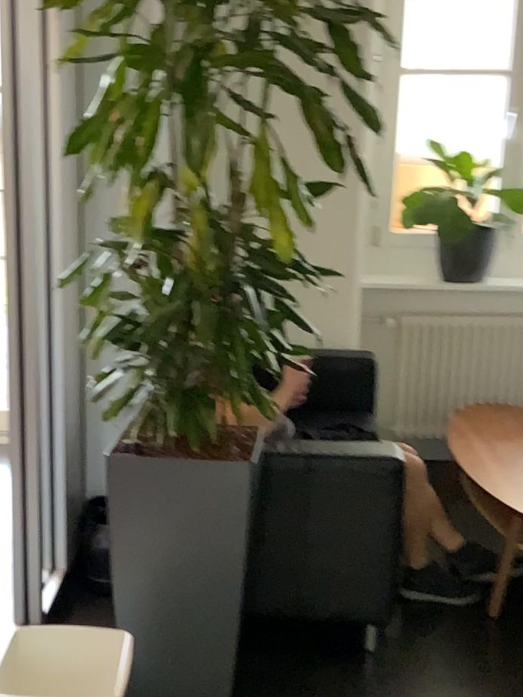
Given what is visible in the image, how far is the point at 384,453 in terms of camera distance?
3.60 metres

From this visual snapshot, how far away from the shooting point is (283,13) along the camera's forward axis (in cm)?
301

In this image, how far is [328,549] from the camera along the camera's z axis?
359 centimetres

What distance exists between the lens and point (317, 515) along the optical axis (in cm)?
357

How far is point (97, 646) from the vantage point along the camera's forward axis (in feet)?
9.69

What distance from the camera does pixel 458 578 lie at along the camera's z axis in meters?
4.24

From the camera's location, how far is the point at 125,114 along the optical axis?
2.92 meters

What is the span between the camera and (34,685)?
273 cm

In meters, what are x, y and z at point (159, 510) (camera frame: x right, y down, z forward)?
(-0.27, 0.42, 3.12)

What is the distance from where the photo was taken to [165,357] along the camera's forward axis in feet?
10.1

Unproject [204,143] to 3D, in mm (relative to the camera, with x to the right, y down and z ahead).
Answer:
(-138, -487, 2914)
